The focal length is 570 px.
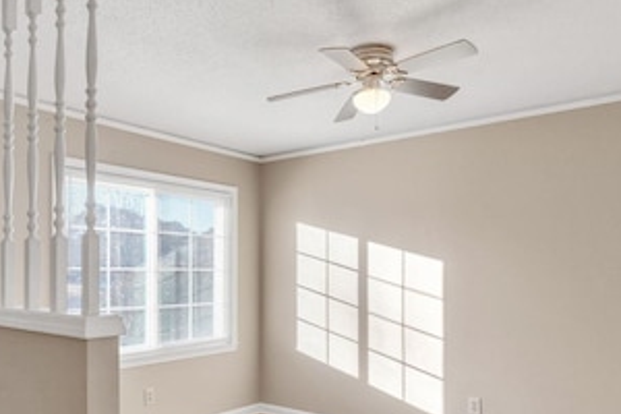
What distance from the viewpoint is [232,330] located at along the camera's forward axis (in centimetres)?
499

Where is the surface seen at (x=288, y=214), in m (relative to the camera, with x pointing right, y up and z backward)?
(-0.22, -0.09, -5.24)

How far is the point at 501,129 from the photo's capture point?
4250 mm

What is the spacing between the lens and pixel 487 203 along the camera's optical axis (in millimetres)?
4257

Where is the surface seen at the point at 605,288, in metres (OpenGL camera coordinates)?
(1.81, -0.54, -3.77)

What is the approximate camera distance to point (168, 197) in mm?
4583

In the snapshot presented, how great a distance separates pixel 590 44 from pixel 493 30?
56 centimetres

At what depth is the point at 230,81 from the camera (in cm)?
342

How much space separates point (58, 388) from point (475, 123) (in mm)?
3473

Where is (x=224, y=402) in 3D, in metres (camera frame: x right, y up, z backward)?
(-0.77, -1.73, -4.81)

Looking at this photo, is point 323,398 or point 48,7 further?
point 323,398

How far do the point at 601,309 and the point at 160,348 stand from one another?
307 cm

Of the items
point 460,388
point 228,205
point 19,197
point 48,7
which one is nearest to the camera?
point 48,7

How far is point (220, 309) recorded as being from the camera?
4989 millimetres

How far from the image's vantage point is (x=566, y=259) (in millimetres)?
3923

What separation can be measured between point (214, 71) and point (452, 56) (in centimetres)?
132

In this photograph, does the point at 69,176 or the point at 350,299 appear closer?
the point at 69,176

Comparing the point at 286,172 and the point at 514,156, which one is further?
the point at 286,172

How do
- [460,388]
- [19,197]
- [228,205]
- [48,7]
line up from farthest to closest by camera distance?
1. [228,205]
2. [460,388]
3. [19,197]
4. [48,7]

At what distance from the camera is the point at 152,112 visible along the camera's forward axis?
3978 mm

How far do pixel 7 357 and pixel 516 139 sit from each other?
3.49 metres

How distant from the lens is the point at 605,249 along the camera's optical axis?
3805 mm

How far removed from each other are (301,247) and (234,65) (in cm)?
229
